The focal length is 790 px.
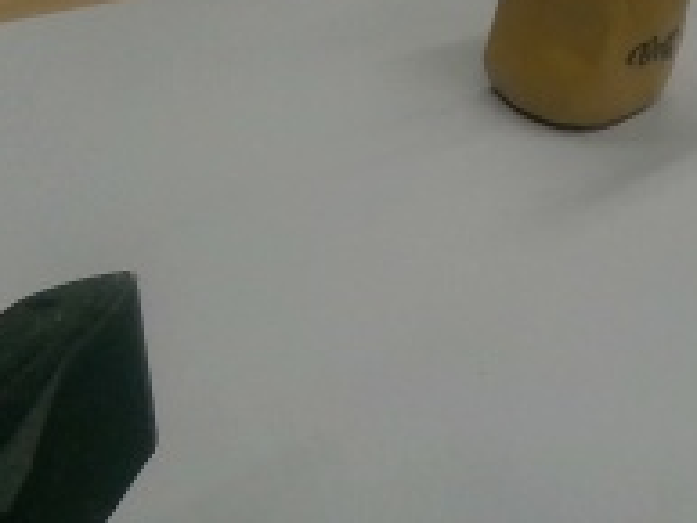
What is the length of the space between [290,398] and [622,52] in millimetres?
187

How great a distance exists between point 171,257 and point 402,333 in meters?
0.077

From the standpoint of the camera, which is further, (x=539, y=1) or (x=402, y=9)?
(x=402, y=9)

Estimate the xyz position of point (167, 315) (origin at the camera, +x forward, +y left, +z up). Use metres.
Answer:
(0.231, 0.050, -0.015)

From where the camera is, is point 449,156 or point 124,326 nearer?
point 124,326

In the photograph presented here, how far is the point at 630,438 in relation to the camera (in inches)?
7.62

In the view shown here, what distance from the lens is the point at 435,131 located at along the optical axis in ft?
1.028

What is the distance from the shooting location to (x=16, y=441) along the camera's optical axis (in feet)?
0.222

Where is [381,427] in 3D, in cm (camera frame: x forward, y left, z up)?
(19.8, -0.9, -4.2)

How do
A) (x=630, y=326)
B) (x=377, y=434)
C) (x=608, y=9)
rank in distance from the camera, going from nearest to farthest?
(x=377, y=434)
(x=630, y=326)
(x=608, y=9)

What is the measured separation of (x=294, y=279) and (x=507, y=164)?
102 millimetres

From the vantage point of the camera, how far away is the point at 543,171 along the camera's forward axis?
29.0 cm

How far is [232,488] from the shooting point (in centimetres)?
18.5

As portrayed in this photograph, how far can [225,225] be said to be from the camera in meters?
0.264

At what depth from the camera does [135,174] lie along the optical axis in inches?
11.27

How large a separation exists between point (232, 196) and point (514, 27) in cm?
13.0

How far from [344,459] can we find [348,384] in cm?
2.4

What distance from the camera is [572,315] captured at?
22.9 cm

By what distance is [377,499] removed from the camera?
0.597ft

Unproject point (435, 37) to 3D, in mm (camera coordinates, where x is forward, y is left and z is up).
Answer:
(385, -43, 110)

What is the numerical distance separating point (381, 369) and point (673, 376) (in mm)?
82

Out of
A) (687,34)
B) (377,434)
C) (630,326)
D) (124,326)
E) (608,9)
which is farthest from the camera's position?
(687,34)
